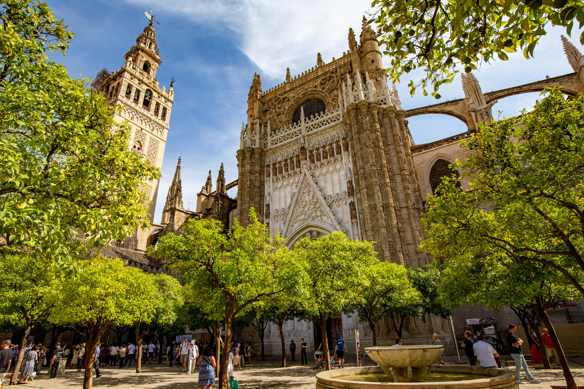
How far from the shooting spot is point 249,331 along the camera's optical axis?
23.6 metres

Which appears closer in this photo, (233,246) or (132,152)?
(132,152)

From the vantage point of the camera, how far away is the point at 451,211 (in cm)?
808

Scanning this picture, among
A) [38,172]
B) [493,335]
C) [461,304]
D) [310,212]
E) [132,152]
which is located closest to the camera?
[38,172]

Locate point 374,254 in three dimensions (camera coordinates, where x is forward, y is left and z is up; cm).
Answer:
(1577, -402, -293)

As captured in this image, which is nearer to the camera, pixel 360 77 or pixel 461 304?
pixel 461 304

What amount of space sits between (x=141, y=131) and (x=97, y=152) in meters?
34.8

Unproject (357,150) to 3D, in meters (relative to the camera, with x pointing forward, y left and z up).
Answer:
(22.93, -4.62, 3.09)

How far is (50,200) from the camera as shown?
526 centimetres

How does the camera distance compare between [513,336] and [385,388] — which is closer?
[385,388]

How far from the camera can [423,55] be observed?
4.35 m

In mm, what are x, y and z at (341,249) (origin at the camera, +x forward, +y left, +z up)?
(13924, -2113, -2392)

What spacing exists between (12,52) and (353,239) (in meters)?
18.7

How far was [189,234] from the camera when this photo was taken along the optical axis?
8771mm

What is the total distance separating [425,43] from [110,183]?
6059mm

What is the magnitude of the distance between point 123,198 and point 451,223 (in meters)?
7.63

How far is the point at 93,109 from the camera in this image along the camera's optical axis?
272 inches

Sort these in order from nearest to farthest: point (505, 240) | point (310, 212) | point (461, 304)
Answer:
point (505, 240) → point (461, 304) → point (310, 212)

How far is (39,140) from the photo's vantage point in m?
5.41

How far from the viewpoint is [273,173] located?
27654mm

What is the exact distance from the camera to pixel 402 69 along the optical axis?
447 cm

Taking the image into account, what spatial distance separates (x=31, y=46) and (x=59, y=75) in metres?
0.60

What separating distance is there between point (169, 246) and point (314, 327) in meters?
17.3
